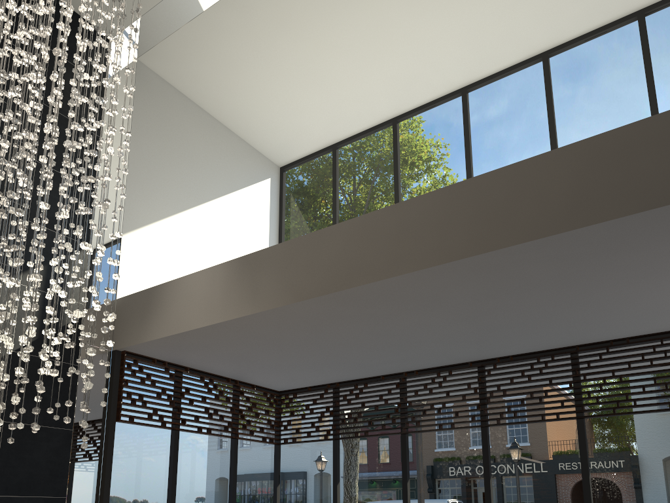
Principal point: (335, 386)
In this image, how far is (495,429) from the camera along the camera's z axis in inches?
212

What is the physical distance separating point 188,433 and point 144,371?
2.57ft

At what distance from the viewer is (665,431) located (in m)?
4.58

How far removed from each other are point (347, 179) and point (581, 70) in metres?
2.74

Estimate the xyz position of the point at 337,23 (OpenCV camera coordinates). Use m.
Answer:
(0.02, -3.49, 5.43)

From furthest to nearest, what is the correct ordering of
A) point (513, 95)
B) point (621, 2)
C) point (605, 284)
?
point (513, 95) > point (621, 2) > point (605, 284)

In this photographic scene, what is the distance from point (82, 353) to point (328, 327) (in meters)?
2.19

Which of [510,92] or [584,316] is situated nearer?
[584,316]

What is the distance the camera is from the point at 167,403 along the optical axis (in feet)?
18.4

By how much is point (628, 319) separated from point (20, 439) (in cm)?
480

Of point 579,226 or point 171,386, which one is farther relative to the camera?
point 171,386

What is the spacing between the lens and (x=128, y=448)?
518cm

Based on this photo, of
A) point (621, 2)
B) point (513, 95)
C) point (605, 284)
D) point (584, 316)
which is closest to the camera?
point (605, 284)

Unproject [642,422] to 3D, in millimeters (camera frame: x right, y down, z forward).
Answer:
(2558, 295, 4687)

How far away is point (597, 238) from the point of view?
3050 millimetres

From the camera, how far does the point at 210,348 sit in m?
5.11

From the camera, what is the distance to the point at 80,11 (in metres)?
4.06

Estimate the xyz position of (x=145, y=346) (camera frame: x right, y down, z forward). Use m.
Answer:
(-1.69, -0.37, 5.02)

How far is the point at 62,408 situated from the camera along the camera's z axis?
4707 mm

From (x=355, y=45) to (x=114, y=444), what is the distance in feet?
15.0

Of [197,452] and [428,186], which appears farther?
[428,186]

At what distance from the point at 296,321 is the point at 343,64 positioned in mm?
3281

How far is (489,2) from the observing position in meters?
5.21
